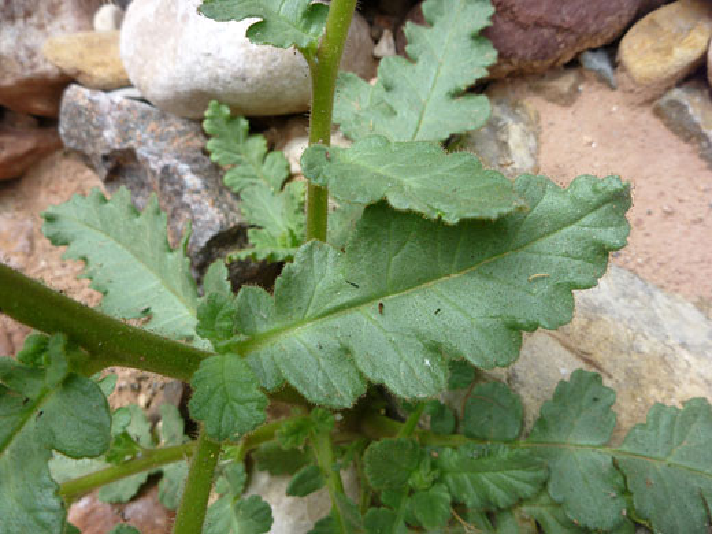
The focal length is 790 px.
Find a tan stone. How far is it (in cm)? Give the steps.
Pixel: (89, 58)
Endpoints: (45, 43), (128, 75)
Size in pixels = sqrt((128 - 45)**2 + (75 - 43)**2) = 89 px
True size ~ 3.1 cm
Depth = focal length * true size / size in pixels = 790 * 3.1 / 89 = 27.5 cm
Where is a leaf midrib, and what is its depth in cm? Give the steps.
Pixel: (385, 297)
Endpoints: (237, 349), (609, 201)
Size in pixels = sqrt((609 - 237)**2 + (349 - 201)**2) = 400 px
True size ~ 7.8 cm
Depth = focal length * true size / size in pixels = 790 * 7.8 / 400 = 15.4 cm
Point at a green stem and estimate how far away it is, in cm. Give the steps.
Pixel: (123, 470)
Endpoints: (59, 493), (195, 444)
Size in pixels = sqrt((195 - 59)**2 + (493 - 444)**2) = 145 px
True size ~ 3.5 cm
Depth = focal length * true size / size in pixels = 790 * 3.5 / 145 = 19.1 cm
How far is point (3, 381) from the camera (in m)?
0.136
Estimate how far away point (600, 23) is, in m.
0.228
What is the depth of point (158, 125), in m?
0.261
